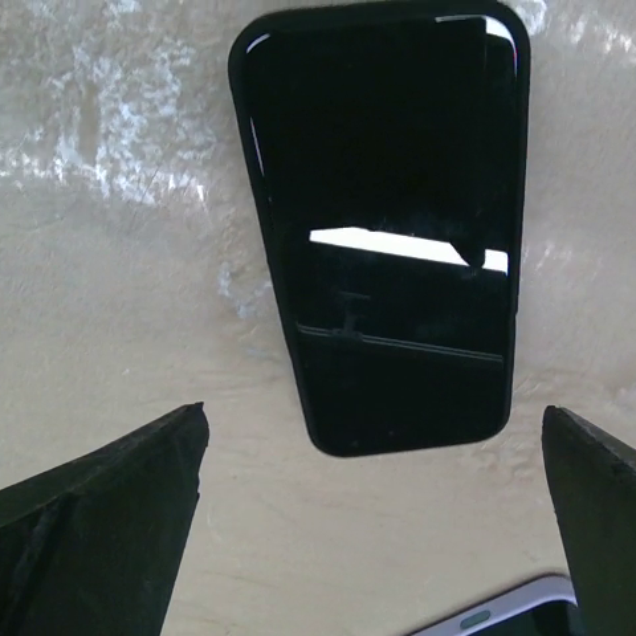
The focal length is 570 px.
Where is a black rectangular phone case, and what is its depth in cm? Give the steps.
Location: (386, 224)
Edges: (262, 238), (522, 215)
Apparent size = √((522 - 262)² + (238 - 215)²) = 261 px
Actual size ≈ 7.6 cm
Distance from the camera = focal length · actual size / apparent size = 570 · 7.6 / 261 = 16.6 cm
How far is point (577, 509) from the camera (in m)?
0.119
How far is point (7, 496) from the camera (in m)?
0.087
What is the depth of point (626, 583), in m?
0.093
